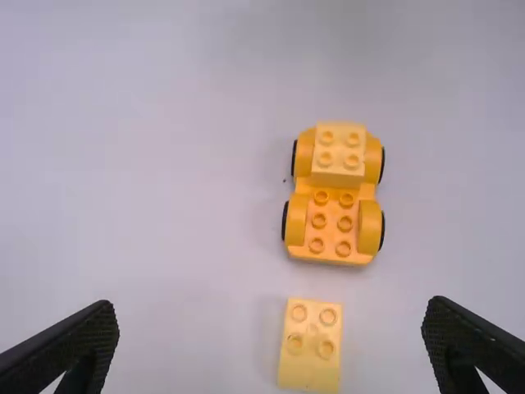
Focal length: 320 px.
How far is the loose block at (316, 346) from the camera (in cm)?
16.8
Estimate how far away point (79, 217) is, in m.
0.24
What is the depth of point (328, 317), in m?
0.18
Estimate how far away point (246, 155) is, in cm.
25.0
